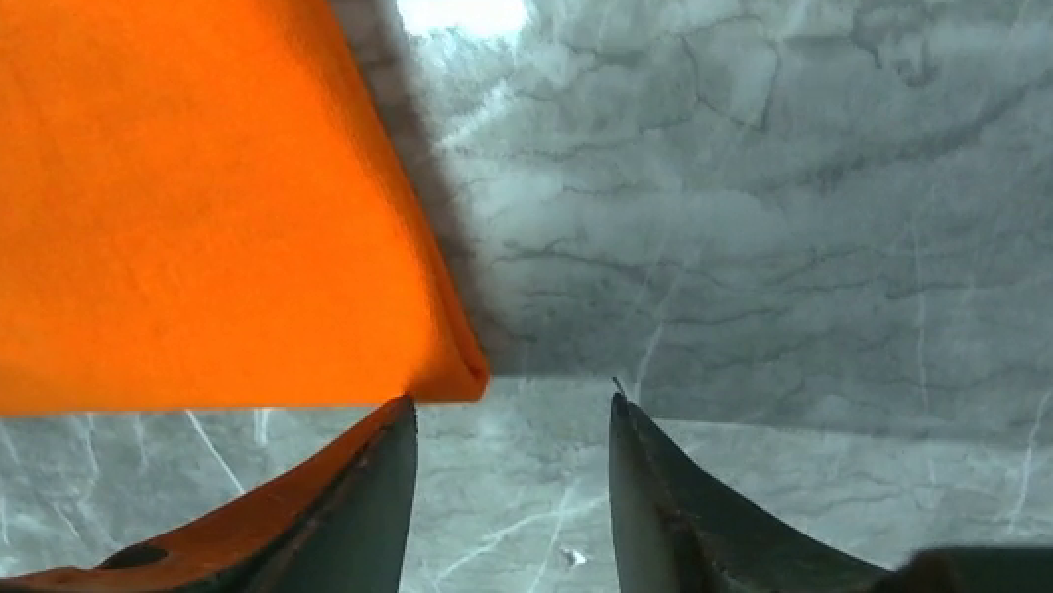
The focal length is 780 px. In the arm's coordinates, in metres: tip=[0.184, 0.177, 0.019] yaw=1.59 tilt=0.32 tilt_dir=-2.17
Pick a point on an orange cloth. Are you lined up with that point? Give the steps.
Orange cloth: pixel (153, 209)
Going straight down, the gripper lands at: (525, 382)
Error right in the picture ≈ -0.063 m
Error up in the picture ≈ 0.039 m
Picture right, in the arm's axes = (cos(yaw), sin(yaw)) = (cos(1.59), sin(1.59)) = (-0.019, 1.000)
Picture up, in the arm's axes = (-sin(yaw), cos(yaw)) = (-1.000, -0.019)
Move = error right · picture right + error up · picture up = -0.063 · (-0.019, 1.000) + 0.039 · (-1.000, -0.019) = (-0.038, -0.064) m
New position = tip + move = (0.184, 0.177) + (-0.038, -0.064) = (0.146, 0.113) m
Length of the move = √((-0.038)² + (-0.064)²) = 0.074 m
Lined up (within 0.02 m)? 0.074 ≥ 0.02, so no
